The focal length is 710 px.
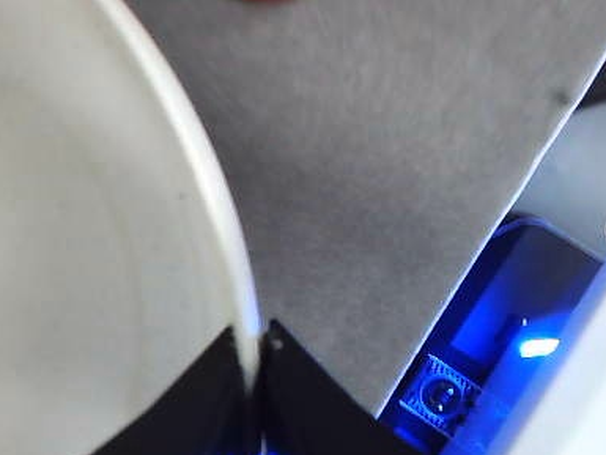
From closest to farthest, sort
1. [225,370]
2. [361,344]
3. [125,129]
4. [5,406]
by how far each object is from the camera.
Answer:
[225,370] → [125,129] → [5,406] → [361,344]

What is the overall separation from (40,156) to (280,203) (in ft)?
0.57

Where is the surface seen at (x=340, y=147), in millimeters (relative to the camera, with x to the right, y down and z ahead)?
(17, -37, 331)

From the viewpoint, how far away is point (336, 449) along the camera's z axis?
8.7cm

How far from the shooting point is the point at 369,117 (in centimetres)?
33.3

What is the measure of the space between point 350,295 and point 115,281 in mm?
173

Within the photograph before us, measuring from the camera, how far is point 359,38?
339 millimetres

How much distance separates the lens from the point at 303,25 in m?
0.34

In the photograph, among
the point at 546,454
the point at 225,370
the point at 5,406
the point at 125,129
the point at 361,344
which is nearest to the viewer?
the point at 225,370

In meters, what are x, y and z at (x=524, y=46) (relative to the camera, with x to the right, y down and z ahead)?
(0.102, -0.083, 0.335)

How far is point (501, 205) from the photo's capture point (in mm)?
325

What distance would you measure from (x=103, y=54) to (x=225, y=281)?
0.180 ft

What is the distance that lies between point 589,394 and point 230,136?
0.18 meters

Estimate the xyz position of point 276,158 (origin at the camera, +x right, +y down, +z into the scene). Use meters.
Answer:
(-0.012, -0.032, 0.329)

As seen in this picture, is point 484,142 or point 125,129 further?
point 484,142

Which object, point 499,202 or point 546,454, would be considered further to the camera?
point 499,202

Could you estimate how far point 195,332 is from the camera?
0.15 m

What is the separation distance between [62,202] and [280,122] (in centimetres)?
18.2

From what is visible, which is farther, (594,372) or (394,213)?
(394,213)

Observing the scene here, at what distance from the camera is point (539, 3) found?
1.107 ft

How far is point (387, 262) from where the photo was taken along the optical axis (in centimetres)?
32.2

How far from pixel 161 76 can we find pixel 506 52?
255mm

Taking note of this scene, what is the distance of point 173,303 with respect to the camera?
150mm
